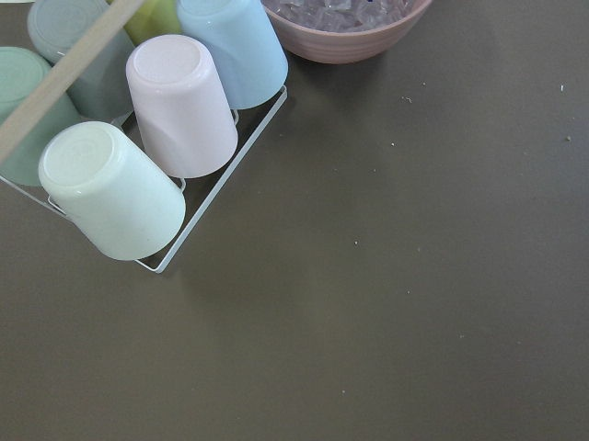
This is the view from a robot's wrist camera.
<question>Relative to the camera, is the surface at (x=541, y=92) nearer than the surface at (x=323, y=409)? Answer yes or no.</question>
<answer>no</answer>
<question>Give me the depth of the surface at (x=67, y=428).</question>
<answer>around 14.4 in</answer>
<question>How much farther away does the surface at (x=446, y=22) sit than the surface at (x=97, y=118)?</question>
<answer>around 4.4 in</answer>
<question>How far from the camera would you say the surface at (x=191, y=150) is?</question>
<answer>around 12.4 in</answer>
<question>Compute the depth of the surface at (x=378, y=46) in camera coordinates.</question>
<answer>around 15.8 in</answer>
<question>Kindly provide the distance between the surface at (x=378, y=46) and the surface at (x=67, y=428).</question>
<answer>around 17.3 in</answer>
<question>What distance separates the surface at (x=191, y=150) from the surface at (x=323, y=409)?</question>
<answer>around 9.5 in</answer>
